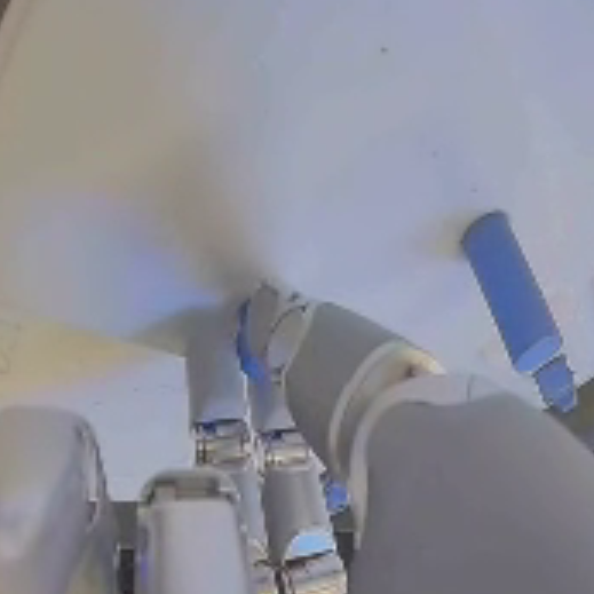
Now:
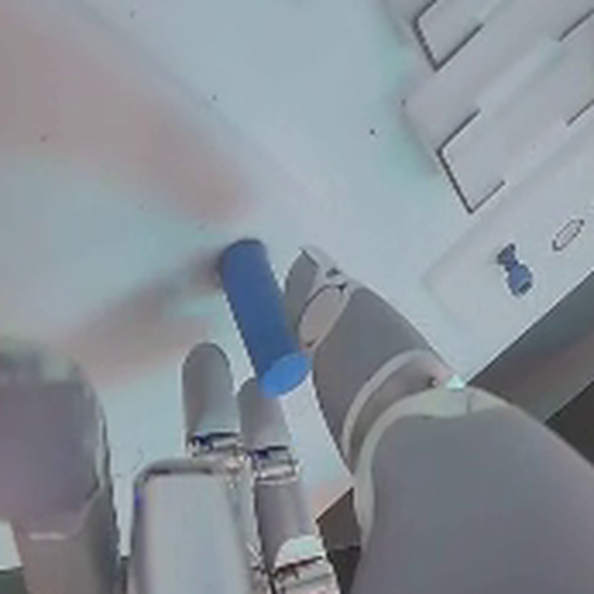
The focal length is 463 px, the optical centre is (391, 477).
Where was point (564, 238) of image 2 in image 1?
out of view
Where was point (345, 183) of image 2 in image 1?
[574, 176]
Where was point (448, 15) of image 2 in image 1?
out of view
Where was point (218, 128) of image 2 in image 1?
[503, 92]
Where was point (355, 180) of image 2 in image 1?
[583, 175]
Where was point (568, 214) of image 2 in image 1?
out of view
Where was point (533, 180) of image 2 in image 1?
out of view
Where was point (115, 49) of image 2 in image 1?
out of view
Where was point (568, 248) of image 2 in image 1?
out of view
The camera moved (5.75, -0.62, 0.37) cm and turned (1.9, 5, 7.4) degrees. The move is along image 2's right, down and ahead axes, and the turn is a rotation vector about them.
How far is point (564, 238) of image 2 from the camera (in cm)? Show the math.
In image 1: out of view, so can't triangulate
Depth by eye ~ 25.2 cm
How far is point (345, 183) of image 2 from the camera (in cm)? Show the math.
In image 1: (574, 176)
Lens distortion: too large to triangulate
Depth by eye ~ 14.9 cm
